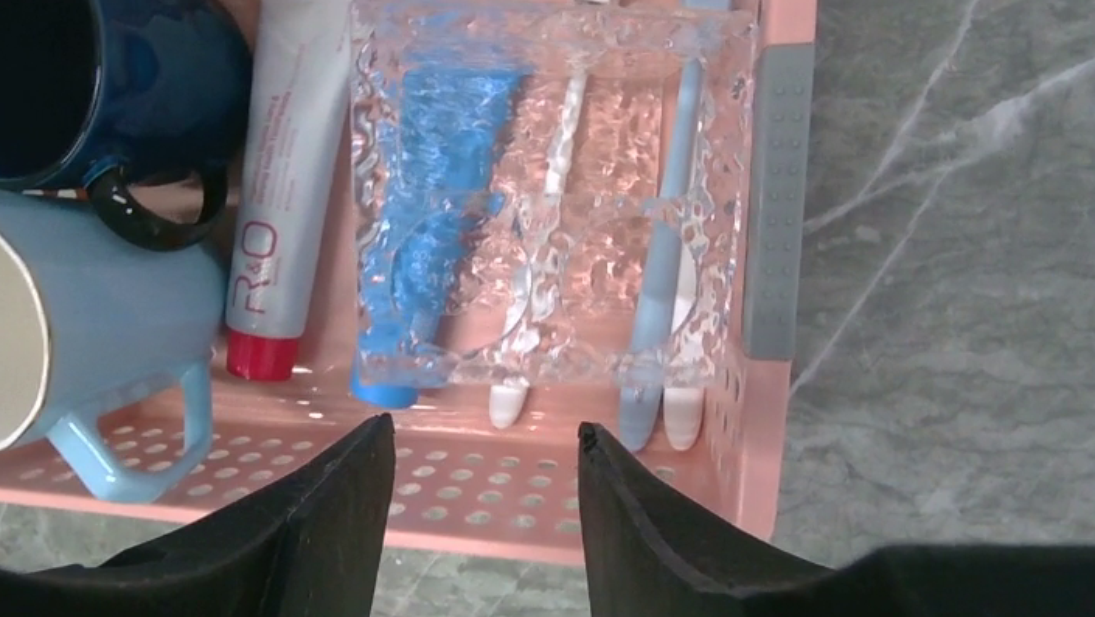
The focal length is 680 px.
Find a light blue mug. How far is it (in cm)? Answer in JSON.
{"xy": [22, 324], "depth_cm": 19.5}
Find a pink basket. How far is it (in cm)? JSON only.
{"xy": [483, 482], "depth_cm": 24.5}
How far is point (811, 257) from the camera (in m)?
0.250
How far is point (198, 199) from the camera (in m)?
0.295
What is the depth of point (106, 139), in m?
0.211
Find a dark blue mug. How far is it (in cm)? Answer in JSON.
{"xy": [67, 80], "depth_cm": 24.6}
